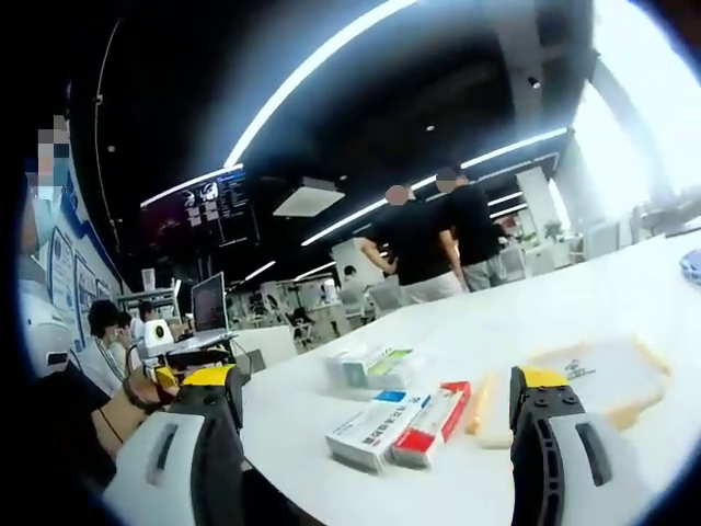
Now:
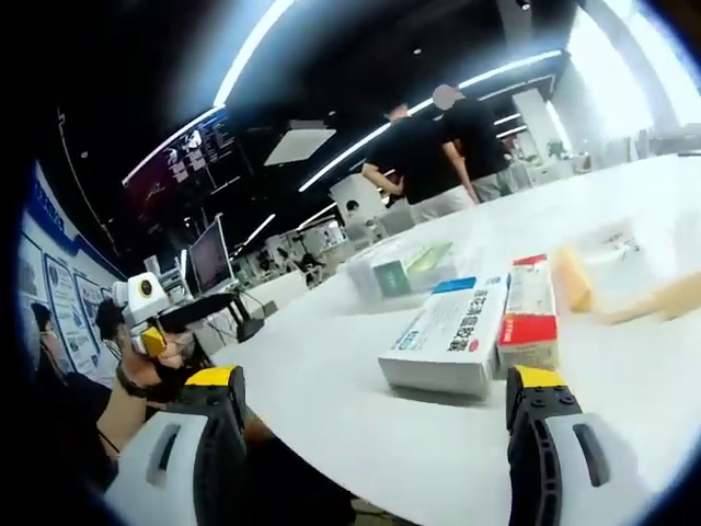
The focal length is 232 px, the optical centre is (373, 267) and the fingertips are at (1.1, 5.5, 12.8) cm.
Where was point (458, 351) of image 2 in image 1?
[367, 444]
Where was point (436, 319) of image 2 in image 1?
[367, 420]
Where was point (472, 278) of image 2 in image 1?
[403, 394]
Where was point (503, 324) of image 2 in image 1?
[402, 434]
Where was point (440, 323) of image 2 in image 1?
[367, 424]
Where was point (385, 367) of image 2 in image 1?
[329, 441]
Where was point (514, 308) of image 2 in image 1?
[415, 424]
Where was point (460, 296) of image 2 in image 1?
[388, 407]
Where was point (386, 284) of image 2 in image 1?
[350, 376]
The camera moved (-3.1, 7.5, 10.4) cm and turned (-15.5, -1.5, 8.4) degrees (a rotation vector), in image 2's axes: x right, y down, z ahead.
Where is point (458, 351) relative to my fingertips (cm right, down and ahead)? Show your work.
In image 1: (367, 444)
Lens distortion: noticeable, but triangulation still works here
With the camera's turn undone = (367, 444) rotated by (15.5, 1.5, -8.4) degrees = (392, 359)
Shift in x = 392 - 458 = -66 px
Pixels from centre = 392 - 373 = 19 px
Depth = (focal length × move right - pixels from centre × move ahead) / shift = (232 × (-3.1) - 19 × 10.4) / (-66) = (-719.2 - 197.6) / (-66) = -916.8 / (-66) = 13.9 cm
Right of the camera ≈ 5.6 cm
Down from the camera ≈ 5.6 cm
Offset = (right, down, depth) - fingertips = (5.6, 5.6, 13.9) - (1.1, 5.5, 12.8) = (4.5, 0.1, 1.1) cm
Between the fingers? maybe
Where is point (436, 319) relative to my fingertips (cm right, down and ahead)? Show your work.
In image 1: (367, 420)
Lens distortion: noticeable, but triangulation still works here
With the camera's turn undone = (367, 420) rotated by (15.5, 1.5, -8.4) degrees = (389, 341)
Shift in x = 389 - 436 = -47 px
Pixels from centre = 389 - 373 = 16 px
Depth = (focal length × move right - pixels from centre × move ahead) / shift = (232 × (-3.1) - 16 × 10.4) / (-47) = (-719.2 - 166.4) / (-47) = -885.6 / (-47) = 18.8 cm
Right of the camera ≈ 5.3 cm
Down from the camera ≈ 4.4 cm
Offset = (right, down, depth) - fingertips = (5.3, 4.4, 18.8) - (1.1, 5.5, 12.8) = (4.2, -1.1, 6.0) cm
Between the fingers? no
